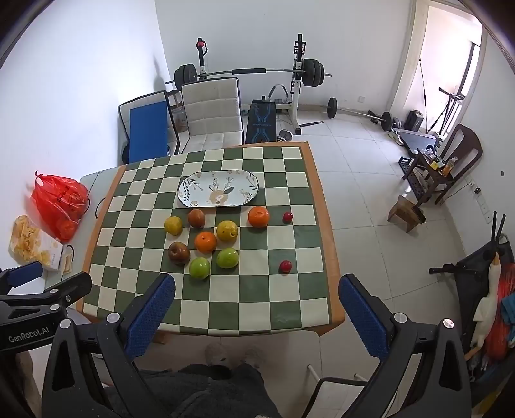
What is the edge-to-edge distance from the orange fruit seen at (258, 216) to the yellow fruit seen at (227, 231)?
4 centimeters

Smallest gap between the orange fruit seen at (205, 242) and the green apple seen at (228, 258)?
3 centimeters

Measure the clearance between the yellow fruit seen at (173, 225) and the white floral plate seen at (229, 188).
7 centimeters

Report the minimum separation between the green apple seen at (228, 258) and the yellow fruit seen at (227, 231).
3 centimeters

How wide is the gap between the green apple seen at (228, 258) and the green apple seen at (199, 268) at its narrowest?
2 centimeters

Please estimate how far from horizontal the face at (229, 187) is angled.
3 deg

